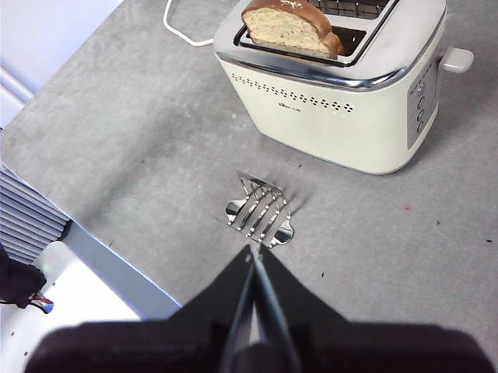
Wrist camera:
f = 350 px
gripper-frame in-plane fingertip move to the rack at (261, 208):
Right 0.8 cm, down 14.1 cm.
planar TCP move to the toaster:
Right 8.4 cm, up 3.1 cm.
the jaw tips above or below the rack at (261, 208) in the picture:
Below.
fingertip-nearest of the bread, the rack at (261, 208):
The bread.
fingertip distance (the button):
33.9 cm.
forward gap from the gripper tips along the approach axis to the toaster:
24.3 cm.
